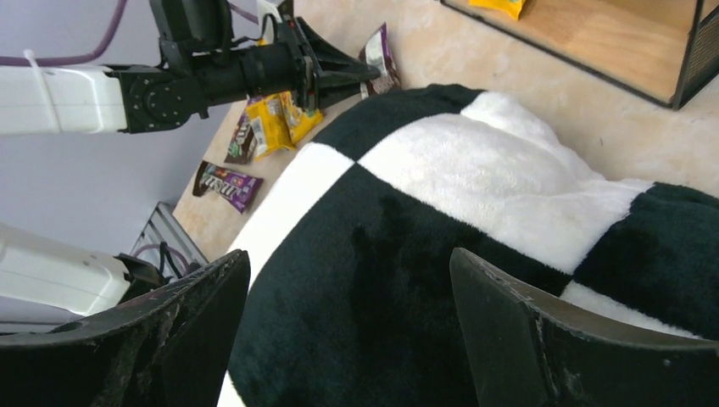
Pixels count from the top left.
The left-right offset of the black-and-white checkered plush cushion @ 474,194 with respect to the end effector is 66 millimetres right.
Depth-wise, along the approach, the black-and-white checkered plush cushion @ 474,194 lies in front of the fingers by 51 millimetres.
